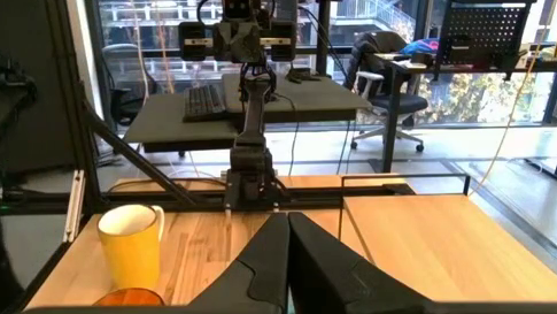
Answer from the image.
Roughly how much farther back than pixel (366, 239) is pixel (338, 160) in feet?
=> 9.0 feet
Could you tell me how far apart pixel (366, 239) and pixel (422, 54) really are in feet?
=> 7.5 feet
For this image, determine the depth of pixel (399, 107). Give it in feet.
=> 10.4 feet
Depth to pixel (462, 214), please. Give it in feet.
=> 1.8 feet
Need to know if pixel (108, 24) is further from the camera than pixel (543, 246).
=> yes
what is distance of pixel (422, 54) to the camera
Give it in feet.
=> 8.1 feet
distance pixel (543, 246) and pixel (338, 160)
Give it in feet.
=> 5.0 feet
